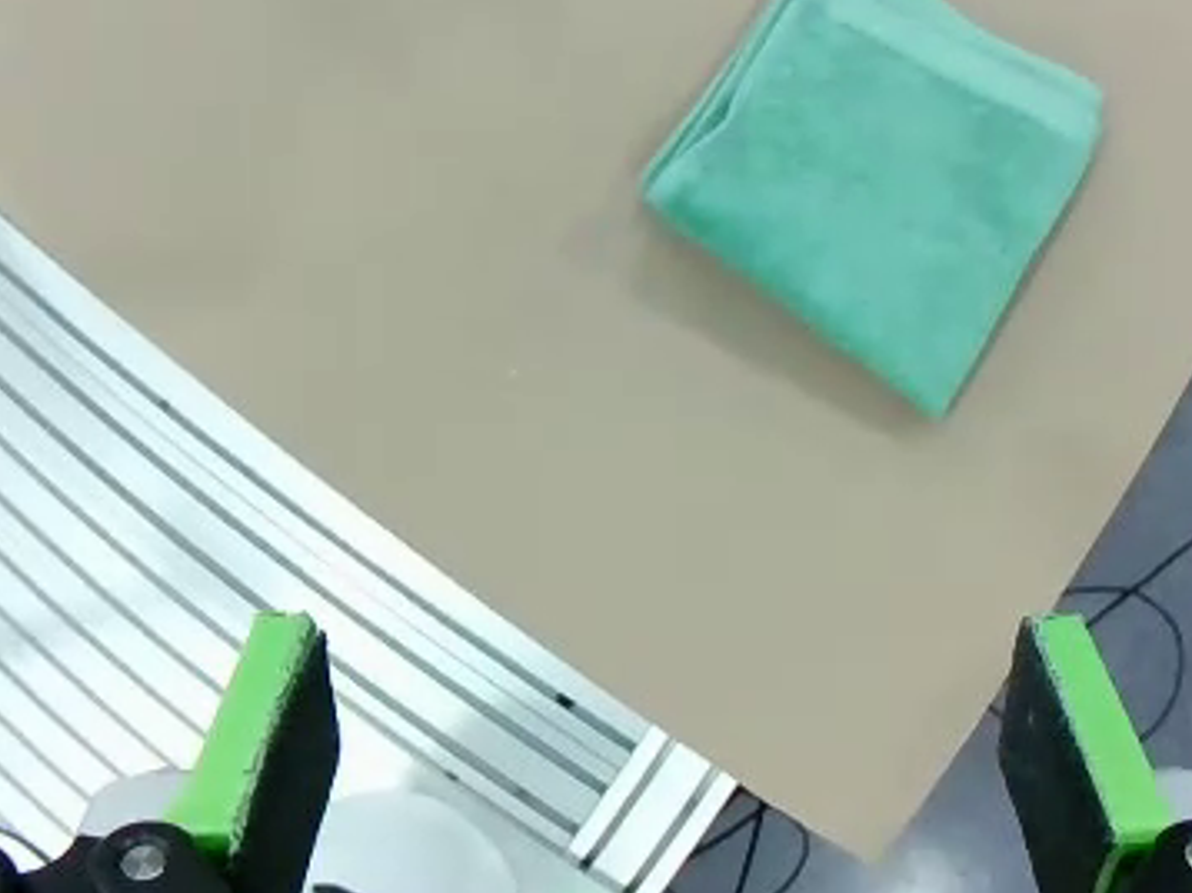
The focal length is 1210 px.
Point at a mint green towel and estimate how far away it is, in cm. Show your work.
Pixel: (880, 161)
Edge pixels: (737, 54), (1027, 262)
Size in the image = sqrt((1027 - 737)^2 + (262 - 54)^2) = 357 px
True size ≈ 16.9 cm
Depth = focal length * true size / size in the image = 1210 * 16.9 / 357 = 57.3 cm
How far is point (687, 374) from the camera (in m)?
0.562
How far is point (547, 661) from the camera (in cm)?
66.7
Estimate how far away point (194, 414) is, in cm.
69.9
